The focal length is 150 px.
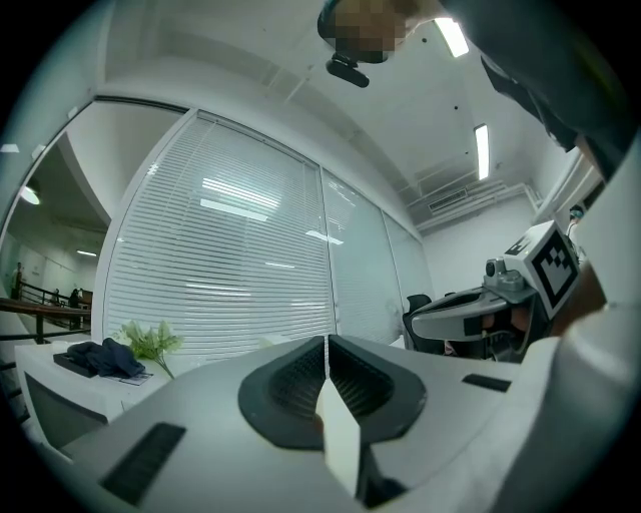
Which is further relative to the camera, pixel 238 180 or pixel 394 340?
pixel 394 340

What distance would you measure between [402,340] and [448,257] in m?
3.25

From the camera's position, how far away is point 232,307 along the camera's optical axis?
21.39 inches

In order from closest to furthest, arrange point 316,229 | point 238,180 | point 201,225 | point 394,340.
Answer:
1. point 201,225
2. point 238,180
3. point 316,229
4. point 394,340

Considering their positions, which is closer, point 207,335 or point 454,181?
point 207,335

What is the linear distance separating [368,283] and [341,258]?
354 mm

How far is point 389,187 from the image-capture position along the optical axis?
8.857 ft

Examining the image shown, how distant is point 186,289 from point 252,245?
1.123 feet

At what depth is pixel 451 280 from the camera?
2.93 metres

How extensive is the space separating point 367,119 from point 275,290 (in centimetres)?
242.0

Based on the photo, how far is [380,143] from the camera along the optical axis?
198.0cm

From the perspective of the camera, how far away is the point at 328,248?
1.02m

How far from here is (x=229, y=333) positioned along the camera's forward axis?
1.643 feet

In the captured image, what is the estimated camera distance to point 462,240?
290.4 centimetres

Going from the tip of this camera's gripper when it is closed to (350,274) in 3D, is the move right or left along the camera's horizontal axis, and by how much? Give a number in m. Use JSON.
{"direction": "right", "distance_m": 0.198}

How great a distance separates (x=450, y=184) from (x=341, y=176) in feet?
9.36

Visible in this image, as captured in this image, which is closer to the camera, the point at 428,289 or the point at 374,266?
the point at 374,266

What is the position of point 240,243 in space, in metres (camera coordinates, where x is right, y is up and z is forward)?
(-0.373, 0.065, 0.645)

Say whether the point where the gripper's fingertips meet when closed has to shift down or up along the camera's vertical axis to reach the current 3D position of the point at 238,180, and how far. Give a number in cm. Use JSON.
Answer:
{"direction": "up", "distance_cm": 47.8}

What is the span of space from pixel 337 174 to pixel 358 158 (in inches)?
36.16

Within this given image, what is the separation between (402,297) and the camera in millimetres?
1635

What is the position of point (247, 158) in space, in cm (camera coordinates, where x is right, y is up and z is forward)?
(-46.4, 62.3, 79.1)

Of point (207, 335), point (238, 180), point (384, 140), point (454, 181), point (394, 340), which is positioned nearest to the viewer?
point (207, 335)

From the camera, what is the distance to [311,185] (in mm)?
1134

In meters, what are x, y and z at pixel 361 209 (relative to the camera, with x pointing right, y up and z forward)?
(0.419, 0.518, 1.556)

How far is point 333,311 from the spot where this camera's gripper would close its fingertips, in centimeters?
82.5

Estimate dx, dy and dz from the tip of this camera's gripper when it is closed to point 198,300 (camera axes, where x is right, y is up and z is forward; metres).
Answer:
(-0.465, -0.103, 0.349)
